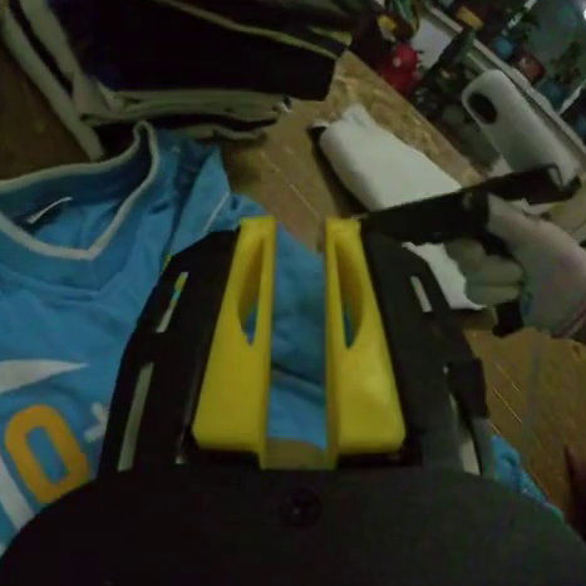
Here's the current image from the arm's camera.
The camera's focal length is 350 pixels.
is there a white cloth here
True or false? True
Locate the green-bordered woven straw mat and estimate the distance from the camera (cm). I can't spot any green-bordered woven straw mat.
is pixel column 272, row 89 further away than 20 centimetres from cam
True or false? True
